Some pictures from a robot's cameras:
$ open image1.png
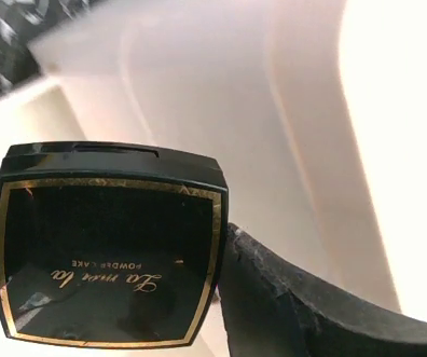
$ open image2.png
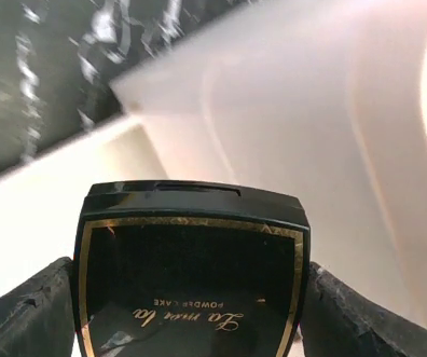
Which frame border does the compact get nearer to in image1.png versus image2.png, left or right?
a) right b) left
b) left
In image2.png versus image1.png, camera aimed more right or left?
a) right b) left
b) left
